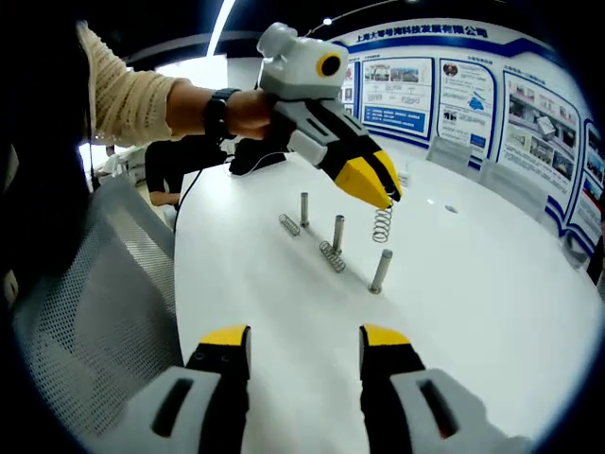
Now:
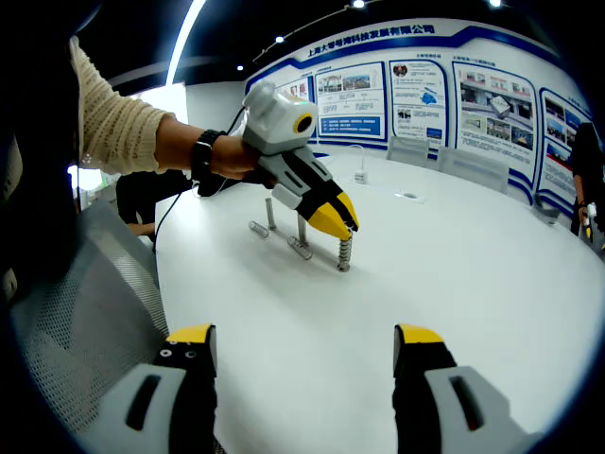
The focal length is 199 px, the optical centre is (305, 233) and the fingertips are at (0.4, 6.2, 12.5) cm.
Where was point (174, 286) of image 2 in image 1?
[190, 277]
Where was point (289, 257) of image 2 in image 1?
[319, 264]
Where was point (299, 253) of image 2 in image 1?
[331, 262]
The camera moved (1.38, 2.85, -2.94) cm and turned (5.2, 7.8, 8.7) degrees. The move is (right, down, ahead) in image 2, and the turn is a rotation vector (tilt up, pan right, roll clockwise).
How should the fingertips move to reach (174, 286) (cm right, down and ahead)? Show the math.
In image 1: (190, 277)
Lens distortion: large, but it has little effect on this depth
Corrected for the turn = (190, 277) rotated by (-5.2, -7.8, -8.7) degrees = (157, 323)
Parallax in y = 323 - 286 = 37 px
Pixels from centre = 323 - 233 = 90 px
Depth = (focal length × move down - pixels from centre × move ahead) / parallax = (199 × 2.85 - 90 × (-2.94)) / 37 = (567.15 - (-264.6)) / 37 = 831.75 / 37 = 22.5 cm
Right of the camera ≈ -18.1 cm
Down from the camera ≈ 7.2 cm
From the fingertips = (right, down, depth) - fingertips = (-18.1, 7.2, 22.5) - (0.4, 6.2, 12.5) = (-18.5, 1.0, 10.0) cm
Would closing now pinch that exact spot? no
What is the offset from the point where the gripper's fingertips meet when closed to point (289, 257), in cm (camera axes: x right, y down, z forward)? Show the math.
In image 1: (319, 264)
Lens distortion: small
Corrected for the turn = (319, 264) rotated by (-5.2, -7.8, -8.7) degrees = (298, 282)
Parallax in y = 282 - 257 = 25 px
Pixels from centre = 282 - 233 = 49 px
Depth = (focal length × move down - pixels from centre × move ahead) / parallax = (199 × 2.85 - 49 × (-2.94)) / 25 = (567.15 - (-144.06)) / 25 = 711.21 / 25 = 28.4 cm
Right of the camera = (x - centre x) × depth / focal length = (289 - 305) × 28.4 / 199 = -2.3 cm
Down from the camera = (y - centre y) × depth / focal length = (257 - 233) × 28.4 / 199 = 3.4 cm
From the fingertips = (right, down, depth) - fingertips = (-2.3, 3.4, 28.4) - (0.4, 6.2, 12.5) = (-2.7, -2.8, 15.9) cm
Would closing now pinch that exact spot? no
